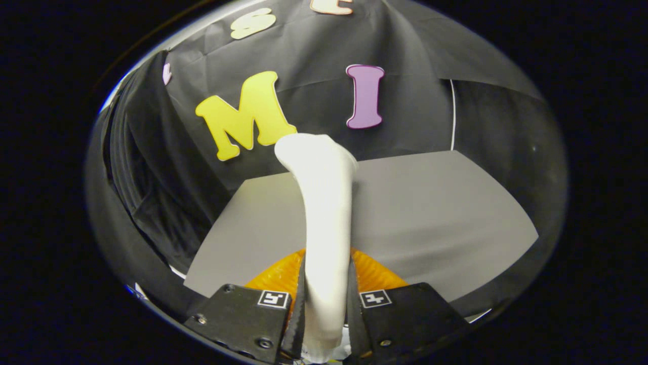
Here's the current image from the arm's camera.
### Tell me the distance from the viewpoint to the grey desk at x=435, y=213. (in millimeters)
I'd estimate 167 mm.

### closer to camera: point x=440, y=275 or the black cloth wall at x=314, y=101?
Point x=440, y=275 is closest.

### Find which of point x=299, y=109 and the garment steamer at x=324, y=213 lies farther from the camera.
Point x=299, y=109 lies farther out.

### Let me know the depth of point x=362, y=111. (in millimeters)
546 mm.

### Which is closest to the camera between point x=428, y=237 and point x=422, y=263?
The closer one is point x=422, y=263.

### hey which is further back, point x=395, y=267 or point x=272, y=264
That would be point x=272, y=264.

